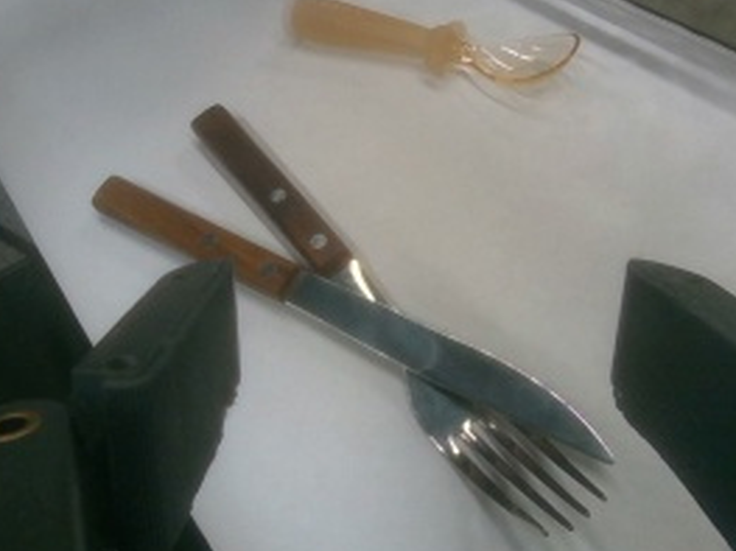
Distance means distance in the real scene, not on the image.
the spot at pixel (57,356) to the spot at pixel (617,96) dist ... 32.7 cm
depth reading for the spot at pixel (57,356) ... 35.8 cm
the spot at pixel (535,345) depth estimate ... 18.4 cm
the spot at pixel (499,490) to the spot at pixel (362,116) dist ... 15.1 cm
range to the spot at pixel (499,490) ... 16.3 cm
